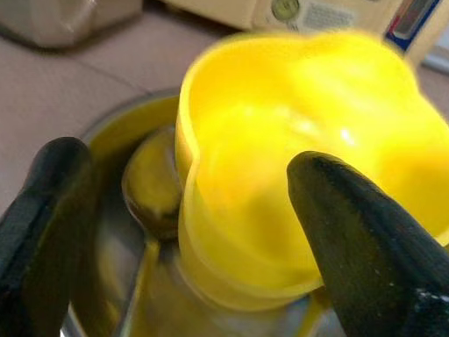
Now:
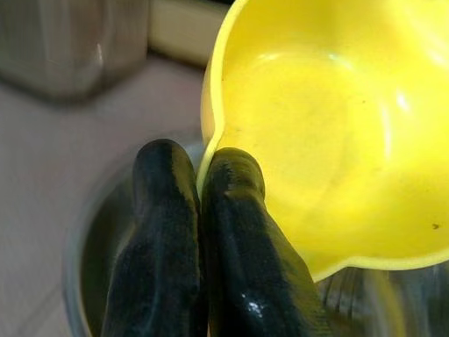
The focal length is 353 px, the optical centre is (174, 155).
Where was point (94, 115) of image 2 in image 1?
[81, 65]
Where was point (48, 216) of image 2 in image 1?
[22, 166]
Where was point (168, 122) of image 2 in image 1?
[161, 77]
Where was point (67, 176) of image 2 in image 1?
[46, 126]
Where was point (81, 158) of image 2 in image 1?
[63, 108]
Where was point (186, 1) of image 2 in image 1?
out of view
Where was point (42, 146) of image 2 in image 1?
[22, 93]
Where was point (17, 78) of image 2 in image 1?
out of view
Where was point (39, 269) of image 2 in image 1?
hidden
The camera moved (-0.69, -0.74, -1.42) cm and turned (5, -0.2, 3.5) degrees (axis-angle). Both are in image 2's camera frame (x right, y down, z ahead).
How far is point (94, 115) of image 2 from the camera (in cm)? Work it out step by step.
Same point in image 1: (81, 65)
Lens distortion: small
Without the rotation = (81, 65) rotated by (-5, 0.2, -3.5) degrees = (80, 103)
Parallax in x = 80 − 94 = -14 px
Pixels from centre = 80 − 174 = -94 px
Depth = (focal length × move right − pixels from centre × move ahead) ÷ parallax = (353 × (-0.69) − (-94) × (-1.42)) ÷ (-14) = (-243.57 − 133.48) ÷ (-14) = -377.05 ÷ (-14) = 26.9 cm
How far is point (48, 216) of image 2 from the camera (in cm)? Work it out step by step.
Same point in image 1: (22, 166)
Lens distortion: small
Without the rotation = (22, 166) rotated by (-5, 0.2, -3.5) degrees = (24, 206)
Parallax in x = 24 − 48 = -24 px
Pixels from centre = 24 − 174 = -150 px
Depth = (focal length × move right − pixels from centre × move ahead) ÷ parallax = (353 × (-0.69) − (-150) × (-1.42)) ÷ (-24) = (-243.57 − 213) ÷ (-24) = -456.57 ÷ (-24) = 19.0 cm
